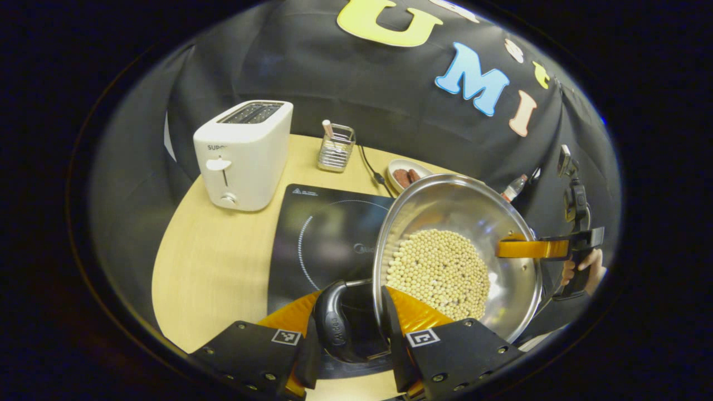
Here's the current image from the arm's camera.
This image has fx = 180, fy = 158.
Is the camera more than 100 centimeters away from the spot at column 453, row 122?
=> No
If you measured from the camera, would the spot at column 483, row 266 or the spot at column 339, row 207 be closer? Answer in a sentence.
=> The spot at column 483, row 266 is in front.
With the spot at column 346, row 327 as zero, what's the depth of the spot at column 428, row 286? Tell me briefly.
=> Just about 9.3 centimeters.
